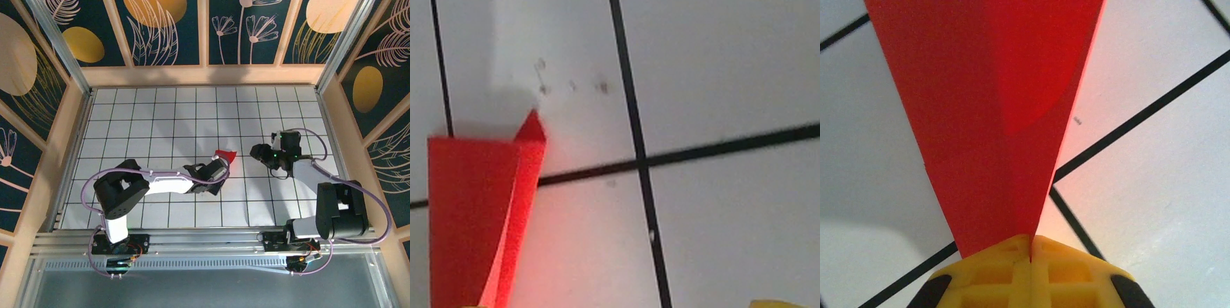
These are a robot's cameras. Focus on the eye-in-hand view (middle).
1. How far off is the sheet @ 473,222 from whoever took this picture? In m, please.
0.217
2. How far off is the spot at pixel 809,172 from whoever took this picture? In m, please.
0.136
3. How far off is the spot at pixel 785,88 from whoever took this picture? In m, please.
0.138
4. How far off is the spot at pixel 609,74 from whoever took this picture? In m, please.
0.175
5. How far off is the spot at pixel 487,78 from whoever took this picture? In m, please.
0.216
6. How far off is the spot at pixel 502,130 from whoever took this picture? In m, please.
0.212
